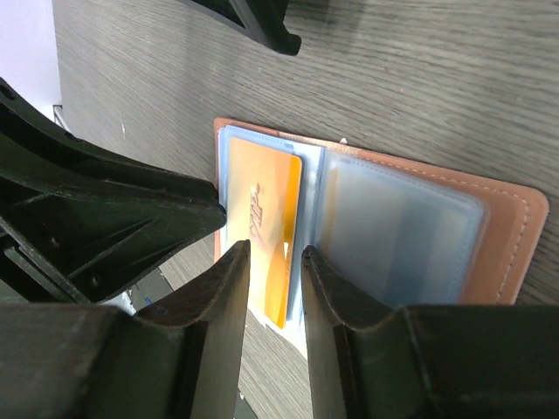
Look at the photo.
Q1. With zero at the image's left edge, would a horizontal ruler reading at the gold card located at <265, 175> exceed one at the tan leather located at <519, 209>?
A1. no

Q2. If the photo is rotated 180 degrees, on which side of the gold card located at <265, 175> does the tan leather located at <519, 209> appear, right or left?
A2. left

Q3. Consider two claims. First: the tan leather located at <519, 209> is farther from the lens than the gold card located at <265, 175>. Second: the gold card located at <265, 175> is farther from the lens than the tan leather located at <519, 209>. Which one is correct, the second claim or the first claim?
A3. the second claim

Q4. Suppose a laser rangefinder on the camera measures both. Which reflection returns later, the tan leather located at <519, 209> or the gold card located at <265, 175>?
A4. the gold card

